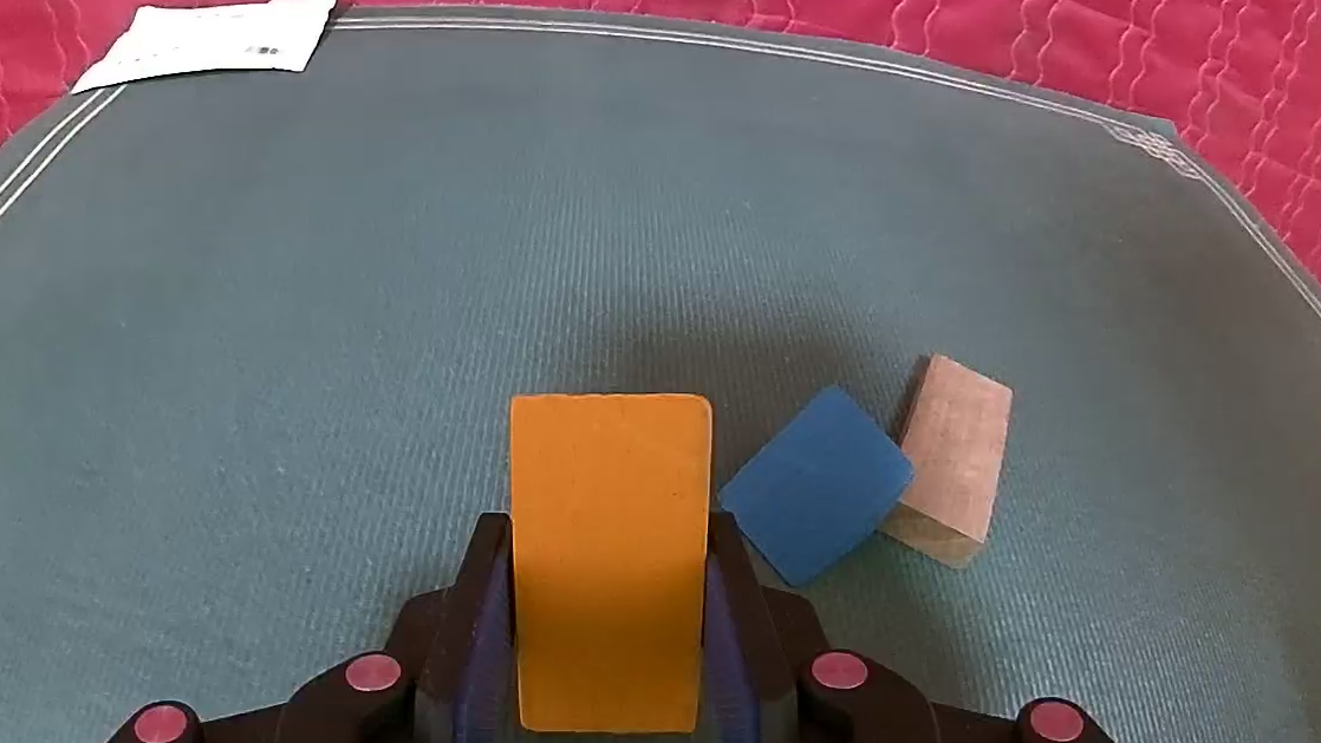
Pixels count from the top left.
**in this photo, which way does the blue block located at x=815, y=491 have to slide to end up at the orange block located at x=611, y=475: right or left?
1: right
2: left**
2

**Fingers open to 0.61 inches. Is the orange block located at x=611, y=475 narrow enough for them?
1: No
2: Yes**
1

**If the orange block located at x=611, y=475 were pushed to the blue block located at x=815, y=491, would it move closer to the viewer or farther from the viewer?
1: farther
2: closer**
1

